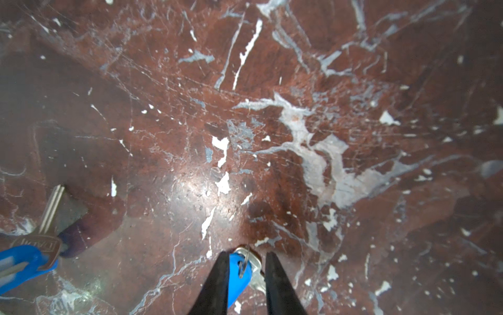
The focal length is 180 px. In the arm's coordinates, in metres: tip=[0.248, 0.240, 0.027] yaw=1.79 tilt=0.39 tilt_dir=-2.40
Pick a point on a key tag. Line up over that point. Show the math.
Key tag: pixel (240, 268)
Spot straight below the gripper: (252, 239)
Error right in the picture: about -0.006 m
Error up in the picture: about -0.015 m
Picture right, in the arm's axes = (cos(yaw), sin(yaw)) = (cos(1.79), sin(1.79)) = (-0.217, 0.976)
Picture up, in the arm's axes = (-sin(yaw), cos(yaw)) = (-0.976, -0.217)
Move = error right * picture right + error up * picture up = -0.006 * (-0.217, 0.976) + (-0.015) * (-0.976, -0.217) = (0.016, -0.003) m
New position = tip + move = (0.248, 0.240) + (0.016, -0.003) = (0.264, 0.237) m
Distance to move = sqrt(0.016^2 + (-0.003)^2) = 0.016 m
Lined up before the move (within 0.02 m)? 0.016 < 0.02, so yes
